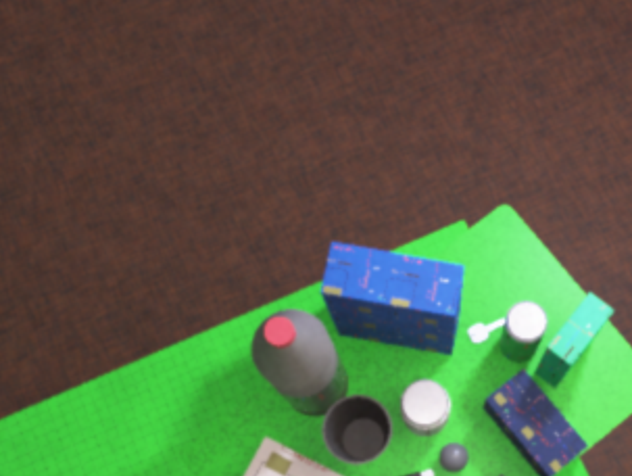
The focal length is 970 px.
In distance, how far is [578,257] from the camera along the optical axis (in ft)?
6.57

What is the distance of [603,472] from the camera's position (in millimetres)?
1854

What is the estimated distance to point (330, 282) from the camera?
1123 millimetres

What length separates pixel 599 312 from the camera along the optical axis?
1.13 m

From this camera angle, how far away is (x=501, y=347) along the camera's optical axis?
1.27m

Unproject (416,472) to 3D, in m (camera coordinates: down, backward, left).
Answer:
(0.306, -1.243, -0.129)

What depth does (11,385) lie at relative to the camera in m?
2.06

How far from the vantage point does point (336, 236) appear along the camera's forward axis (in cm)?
208.2

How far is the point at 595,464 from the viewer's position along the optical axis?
73.27 inches

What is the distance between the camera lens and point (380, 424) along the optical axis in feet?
4.14

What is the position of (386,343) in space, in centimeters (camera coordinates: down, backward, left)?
(14.2, -131.0, -9.5)
